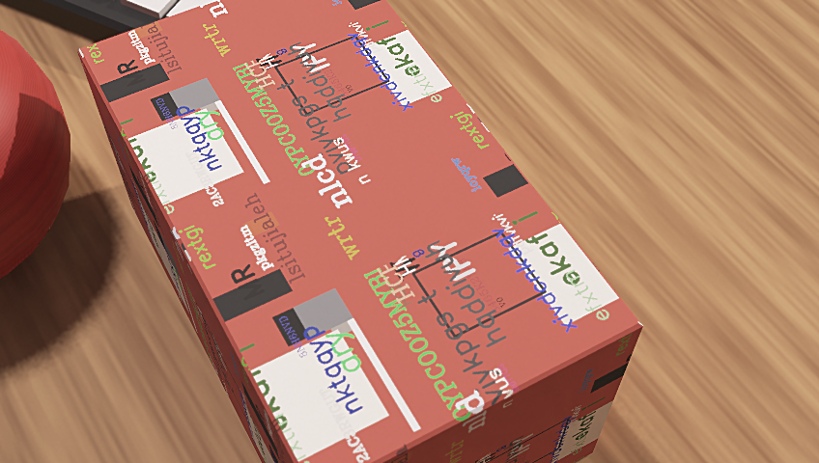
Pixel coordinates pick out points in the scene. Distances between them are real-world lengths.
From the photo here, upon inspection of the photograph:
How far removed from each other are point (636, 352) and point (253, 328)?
124mm

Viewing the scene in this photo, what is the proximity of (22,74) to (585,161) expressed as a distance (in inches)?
6.69

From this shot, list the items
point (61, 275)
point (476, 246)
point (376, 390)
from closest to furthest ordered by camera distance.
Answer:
1. point (376, 390)
2. point (476, 246)
3. point (61, 275)

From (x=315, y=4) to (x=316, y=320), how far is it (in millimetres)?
96

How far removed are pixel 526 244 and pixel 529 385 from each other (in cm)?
3.4

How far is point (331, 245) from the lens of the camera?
0.23m

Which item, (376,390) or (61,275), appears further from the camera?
(61,275)

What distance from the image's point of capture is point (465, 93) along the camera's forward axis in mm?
347

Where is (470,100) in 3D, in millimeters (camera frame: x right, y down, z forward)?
(21, -44, 345)

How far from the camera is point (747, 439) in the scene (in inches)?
10.91

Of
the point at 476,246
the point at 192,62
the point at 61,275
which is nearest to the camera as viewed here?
the point at 476,246

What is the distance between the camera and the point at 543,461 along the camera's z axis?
0.26 metres

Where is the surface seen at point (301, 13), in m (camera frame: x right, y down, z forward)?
(-0.028, -0.057, 0.269)

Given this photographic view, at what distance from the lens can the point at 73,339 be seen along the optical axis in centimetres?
29.2

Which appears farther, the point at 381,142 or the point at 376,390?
the point at 381,142

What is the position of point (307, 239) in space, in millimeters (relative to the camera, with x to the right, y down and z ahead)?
(-23, 2, 228)

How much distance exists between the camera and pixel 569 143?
1.100 ft

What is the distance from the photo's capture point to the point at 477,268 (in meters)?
0.23

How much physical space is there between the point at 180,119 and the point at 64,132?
0.177 feet

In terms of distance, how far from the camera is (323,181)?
0.24 metres

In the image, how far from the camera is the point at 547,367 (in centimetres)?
21.1

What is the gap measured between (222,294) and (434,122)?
0.220 ft

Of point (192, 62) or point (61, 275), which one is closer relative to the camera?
point (192, 62)
